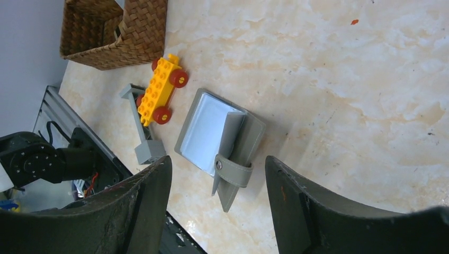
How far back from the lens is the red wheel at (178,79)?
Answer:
about 34.1 centimeters
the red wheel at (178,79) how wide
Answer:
about 2.8 centimeters
